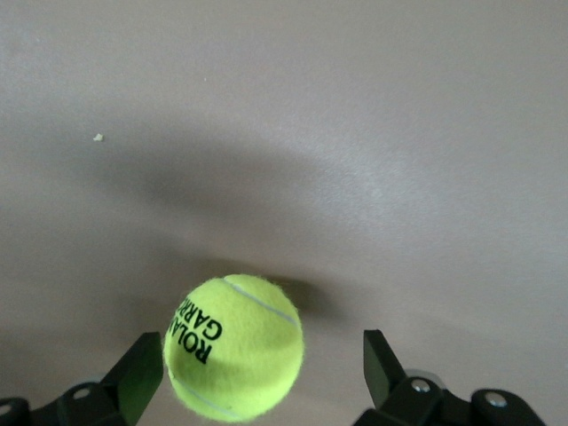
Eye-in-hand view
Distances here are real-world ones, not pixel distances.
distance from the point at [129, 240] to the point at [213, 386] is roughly 10 cm
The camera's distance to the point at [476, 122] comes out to 19 cm.
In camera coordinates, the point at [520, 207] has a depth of 20 cm.
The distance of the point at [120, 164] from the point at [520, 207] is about 23 cm.
